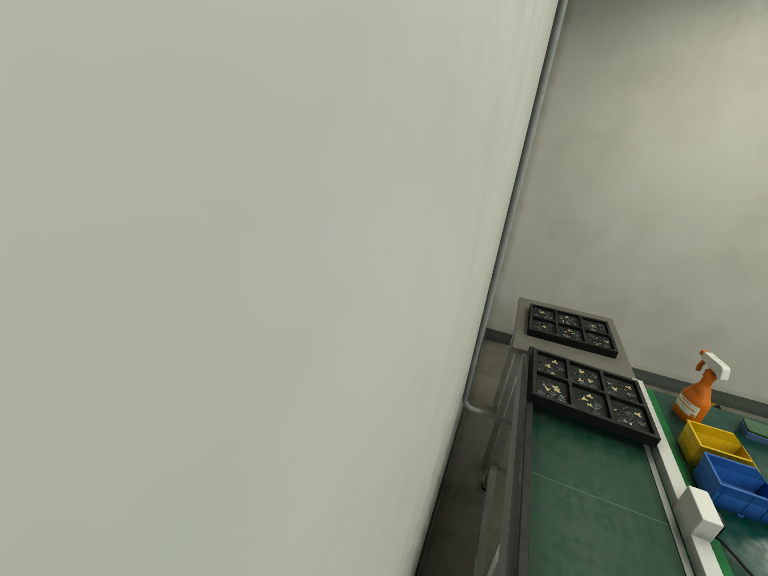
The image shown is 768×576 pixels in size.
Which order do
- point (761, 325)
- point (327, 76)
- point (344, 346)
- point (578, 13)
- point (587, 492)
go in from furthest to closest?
point (761, 325)
point (578, 13)
point (587, 492)
point (344, 346)
point (327, 76)

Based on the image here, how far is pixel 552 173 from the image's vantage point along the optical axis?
2.225 metres

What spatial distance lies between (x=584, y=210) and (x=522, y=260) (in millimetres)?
498

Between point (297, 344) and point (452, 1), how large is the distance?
135mm

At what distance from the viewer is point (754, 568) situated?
0.722 metres

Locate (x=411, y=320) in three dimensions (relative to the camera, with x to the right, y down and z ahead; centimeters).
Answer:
(1.5, 1.8, 19.2)

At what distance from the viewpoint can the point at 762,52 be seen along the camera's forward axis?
1.694 metres

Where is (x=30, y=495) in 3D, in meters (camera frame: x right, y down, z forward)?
(-0.039, 0.023, 0.038)

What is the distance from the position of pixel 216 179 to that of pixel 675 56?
8.659 feet

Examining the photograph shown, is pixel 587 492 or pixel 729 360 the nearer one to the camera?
pixel 587 492

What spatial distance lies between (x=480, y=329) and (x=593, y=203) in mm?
1592

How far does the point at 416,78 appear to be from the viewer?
113 millimetres

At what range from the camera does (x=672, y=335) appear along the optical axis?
7.555 feet

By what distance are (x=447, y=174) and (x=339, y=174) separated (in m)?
0.120

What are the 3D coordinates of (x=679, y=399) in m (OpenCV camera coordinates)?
(0.950, 0.358, 1.112)

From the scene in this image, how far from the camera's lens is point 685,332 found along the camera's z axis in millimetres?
2267

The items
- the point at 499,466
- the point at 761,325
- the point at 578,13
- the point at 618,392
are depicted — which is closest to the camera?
the point at 618,392

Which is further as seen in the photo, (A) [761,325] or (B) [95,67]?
(A) [761,325]

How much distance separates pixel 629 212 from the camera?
214.3 centimetres

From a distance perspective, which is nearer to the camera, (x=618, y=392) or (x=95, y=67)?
(x=95, y=67)

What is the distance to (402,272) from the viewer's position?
152 mm

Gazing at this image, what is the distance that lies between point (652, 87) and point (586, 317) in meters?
1.369

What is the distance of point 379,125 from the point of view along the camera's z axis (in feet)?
0.314
